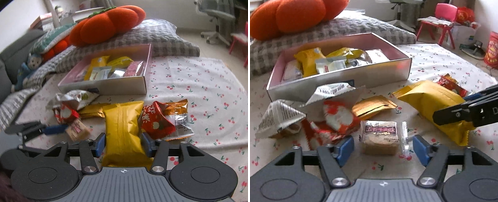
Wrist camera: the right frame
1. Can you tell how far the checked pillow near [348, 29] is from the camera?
around 39.0 centimetres
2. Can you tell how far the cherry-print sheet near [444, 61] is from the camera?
around 36.5 centimetres
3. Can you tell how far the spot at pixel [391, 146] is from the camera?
around 14.4 centimetres
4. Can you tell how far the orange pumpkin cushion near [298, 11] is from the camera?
around 29.1 centimetres
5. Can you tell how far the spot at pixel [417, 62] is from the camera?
around 34.7 centimetres
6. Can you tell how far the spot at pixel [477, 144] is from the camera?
around 15.9 centimetres
